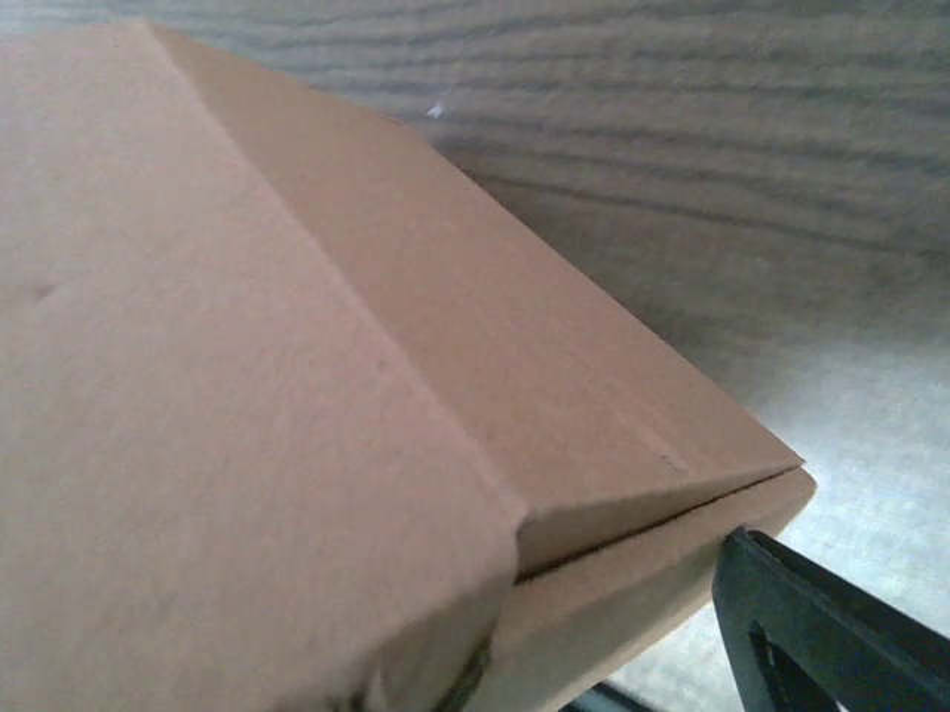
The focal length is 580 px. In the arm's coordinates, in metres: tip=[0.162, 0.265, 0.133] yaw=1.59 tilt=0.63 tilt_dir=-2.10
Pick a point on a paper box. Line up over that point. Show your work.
Paper box: pixel (342, 453)
Spot straight below the gripper: (671, 419)
Error right in the picture ~ 0.001 m
Error up in the picture ~ 0.027 m, after correcting for the viewing angle (in raw pixels, the point is below the landing spot)
Picture right, in the arm's axes = (cos(yaw), sin(yaw)) = (cos(1.59), sin(1.59)) = (-0.019, 1.000)
Picture up, in the arm's axes = (-sin(yaw), cos(yaw)) = (-1.000, -0.019)
Move = error right * picture right + error up * picture up = 0.001 * (-0.019, 1.000) + 0.027 * (-1.000, -0.019) = (-0.027, 0.000) m
Target = tip + move = (0.162, 0.265) + (-0.027, 0.000) = (0.135, 0.265) m
Length of the move = sqrt((-0.027)**2 + 0.000**2) = 0.027 m
Already lined up (within 0.02 m)? 0.027 >= 0.02, so no
